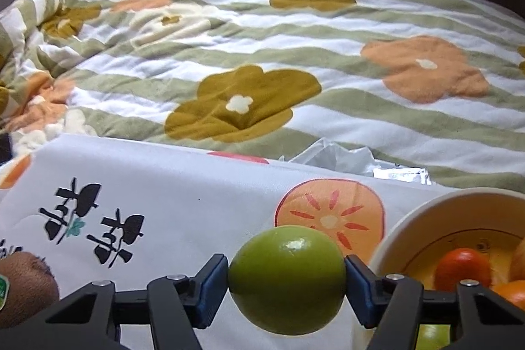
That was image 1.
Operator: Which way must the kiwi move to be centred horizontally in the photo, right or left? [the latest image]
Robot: right
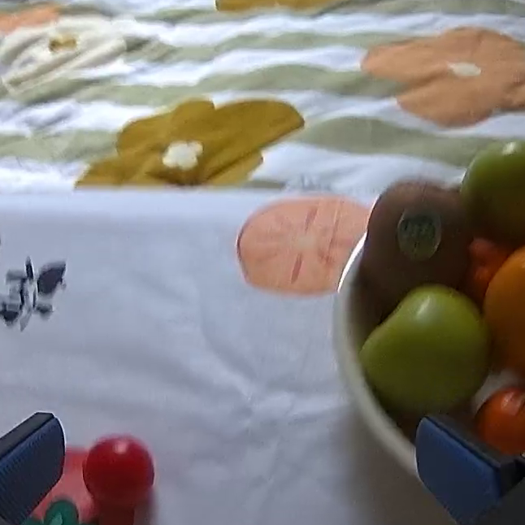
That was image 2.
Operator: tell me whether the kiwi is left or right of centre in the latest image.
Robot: right
